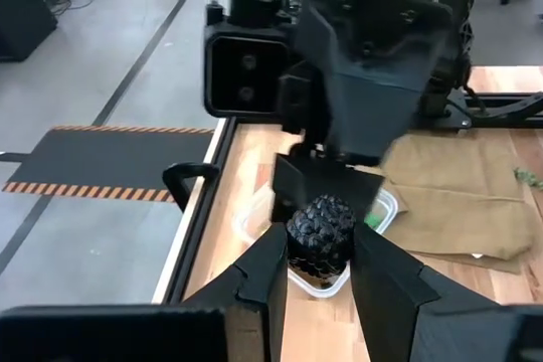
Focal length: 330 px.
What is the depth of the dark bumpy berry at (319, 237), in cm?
11.0
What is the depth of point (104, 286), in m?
1.390
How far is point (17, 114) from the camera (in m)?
2.246
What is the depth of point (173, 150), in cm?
184.0
